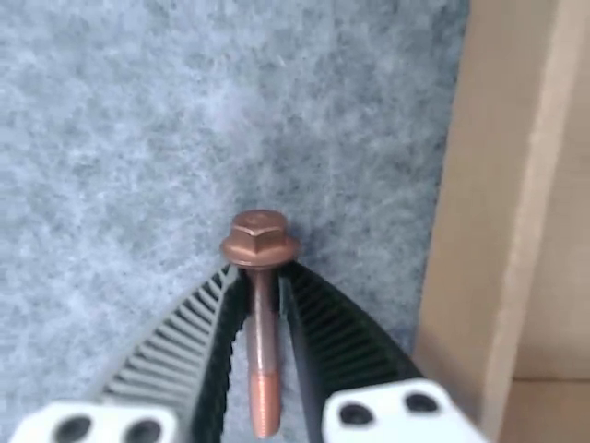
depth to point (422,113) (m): 0.114
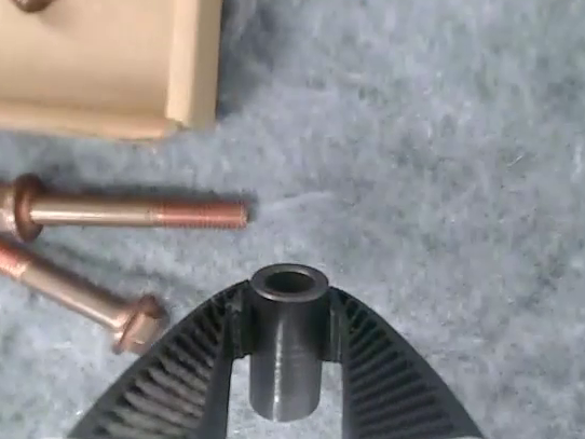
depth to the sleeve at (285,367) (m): 0.115
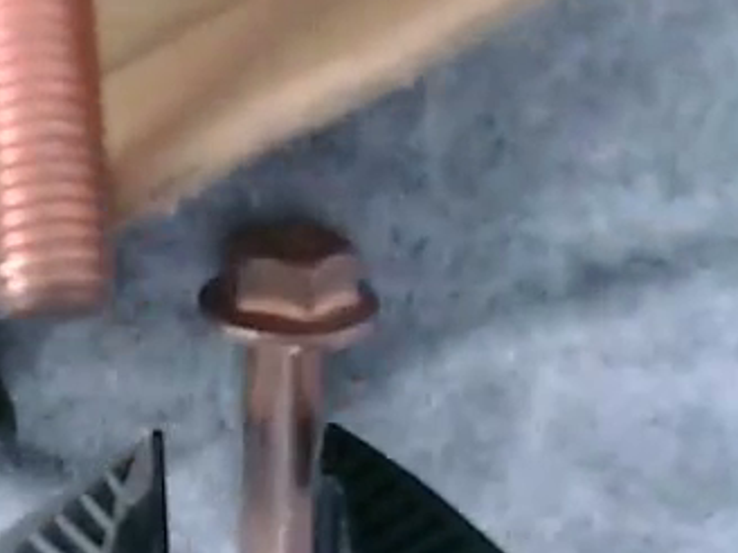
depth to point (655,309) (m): 0.130
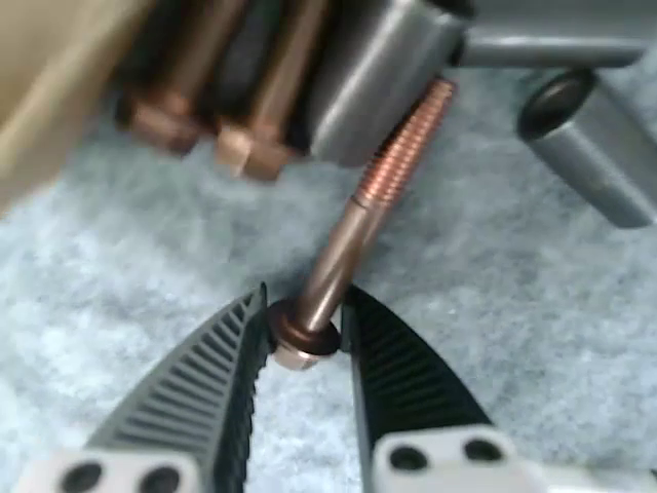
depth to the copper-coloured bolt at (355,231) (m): 0.103
